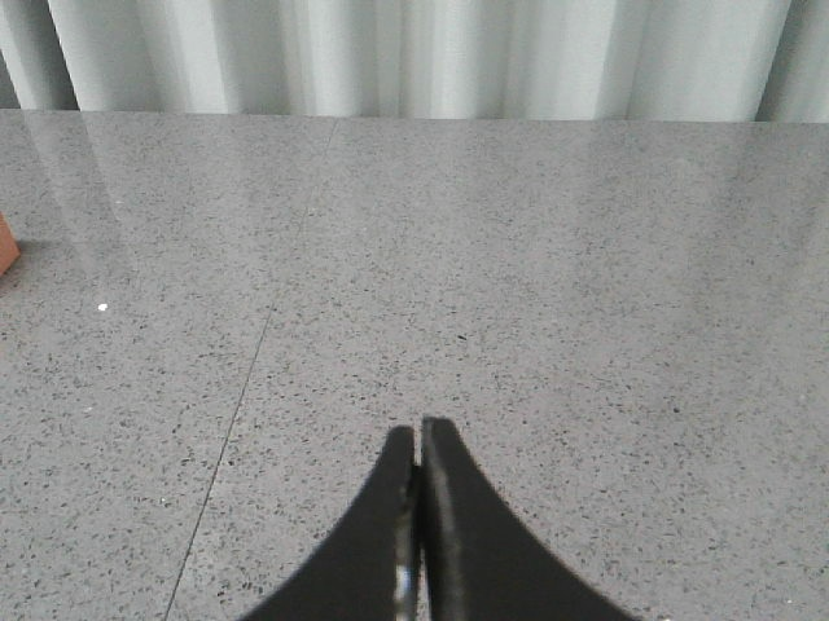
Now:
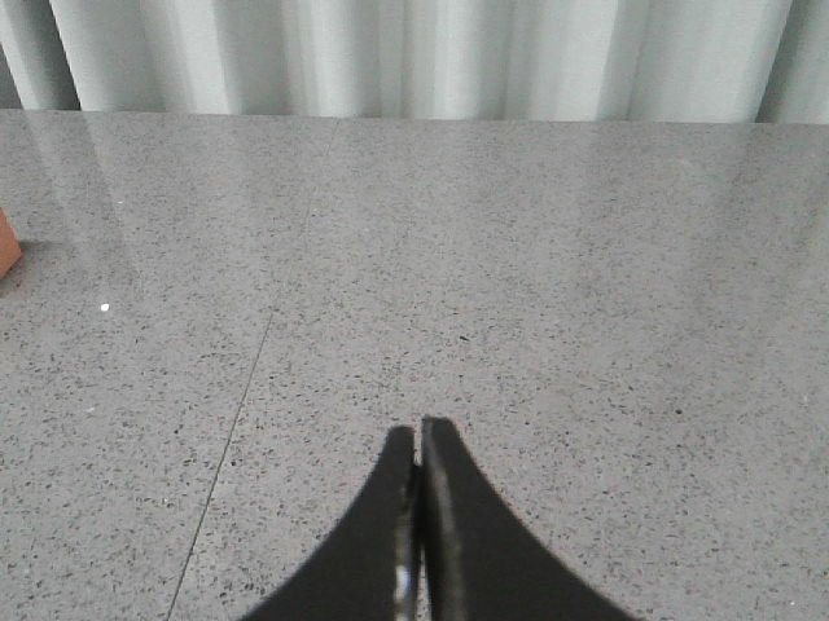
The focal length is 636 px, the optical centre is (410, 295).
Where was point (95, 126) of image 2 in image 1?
[93, 125]
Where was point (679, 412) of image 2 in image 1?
[677, 410]
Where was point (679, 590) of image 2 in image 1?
[676, 588]
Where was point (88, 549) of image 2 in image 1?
[86, 548]
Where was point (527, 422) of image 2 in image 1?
[525, 421]
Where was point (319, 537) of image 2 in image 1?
[317, 536]
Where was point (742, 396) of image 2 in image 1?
[740, 395]
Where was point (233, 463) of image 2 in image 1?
[231, 463]
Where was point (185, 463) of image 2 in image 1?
[183, 463]
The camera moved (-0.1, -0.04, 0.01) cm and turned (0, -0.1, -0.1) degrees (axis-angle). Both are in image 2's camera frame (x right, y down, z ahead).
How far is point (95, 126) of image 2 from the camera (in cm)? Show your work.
Match in image 1: (93, 125)
Lens distortion: small
Corrected for the turn = (93, 125) rotated by (0, 0.1, 0.1) degrees = (95, 125)
Disparity in y = 125 - 126 = -1 px, too small to triangulate
Depth by eye ≈ 65.9 cm
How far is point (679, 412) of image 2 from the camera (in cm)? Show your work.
Match in image 1: (677, 410)
Lens distortion: small
Corrected for the turn = (677, 410) rotated by (0, 0.1, 0.1) degrees = (678, 411)
Disparity in x = 678 - 679 = -1 px, too small to triangulate
Depth by eye ≈ 34.8 cm
